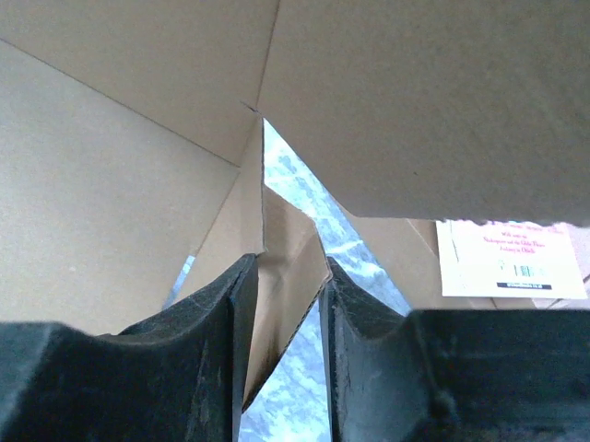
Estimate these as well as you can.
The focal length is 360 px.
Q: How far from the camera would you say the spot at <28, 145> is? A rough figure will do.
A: 26 cm.
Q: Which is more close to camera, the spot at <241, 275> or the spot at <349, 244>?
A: The spot at <241, 275>.
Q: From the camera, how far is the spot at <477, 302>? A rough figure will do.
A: 28 cm.
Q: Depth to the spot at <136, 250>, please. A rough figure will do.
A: 27 cm.
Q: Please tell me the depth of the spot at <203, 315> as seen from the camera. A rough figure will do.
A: 8 cm.
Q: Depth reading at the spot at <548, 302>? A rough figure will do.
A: 27 cm.
